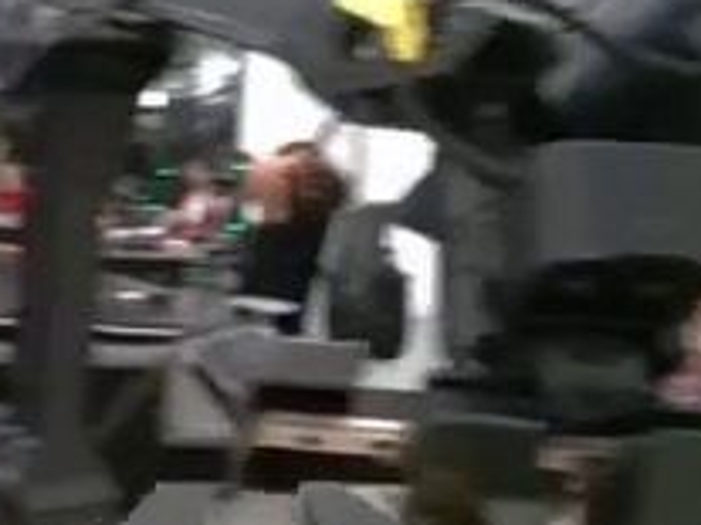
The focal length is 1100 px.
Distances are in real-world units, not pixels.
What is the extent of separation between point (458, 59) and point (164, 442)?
783mm

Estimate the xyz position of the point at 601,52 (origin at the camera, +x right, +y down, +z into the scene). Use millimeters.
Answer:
(71, -61, 345)

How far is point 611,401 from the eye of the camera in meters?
0.308

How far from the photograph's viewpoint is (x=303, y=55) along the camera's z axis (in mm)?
430

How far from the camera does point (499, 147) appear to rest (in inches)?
14.34

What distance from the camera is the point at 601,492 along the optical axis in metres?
0.305

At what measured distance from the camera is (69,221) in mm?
593

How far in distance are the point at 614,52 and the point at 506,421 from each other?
116 millimetres

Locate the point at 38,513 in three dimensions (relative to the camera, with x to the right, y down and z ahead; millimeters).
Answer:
(-178, 143, 600)

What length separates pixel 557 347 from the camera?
31.5 cm

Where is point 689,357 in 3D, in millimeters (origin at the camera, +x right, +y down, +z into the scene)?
(89, 26, 319)

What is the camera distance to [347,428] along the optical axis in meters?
0.324

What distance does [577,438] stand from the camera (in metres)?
0.307

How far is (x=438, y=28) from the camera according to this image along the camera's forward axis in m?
0.379
